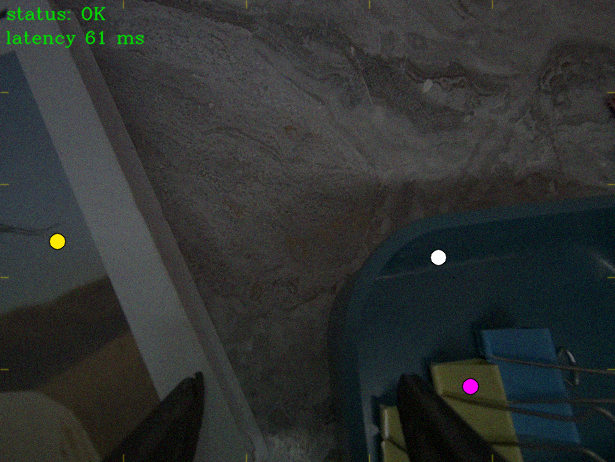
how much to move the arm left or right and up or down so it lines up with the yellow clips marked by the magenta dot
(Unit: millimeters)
86 millimeters to the right, 39 millimeters down

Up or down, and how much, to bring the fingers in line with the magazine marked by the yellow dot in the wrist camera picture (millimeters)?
41 millimeters up

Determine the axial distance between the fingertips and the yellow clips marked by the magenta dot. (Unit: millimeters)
~23 millimeters

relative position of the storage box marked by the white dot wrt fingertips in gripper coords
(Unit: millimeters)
83 millimeters to the right, 3 millimeters up, 73 millimeters forward

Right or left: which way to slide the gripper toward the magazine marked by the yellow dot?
left

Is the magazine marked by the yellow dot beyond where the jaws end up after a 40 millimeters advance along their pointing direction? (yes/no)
no

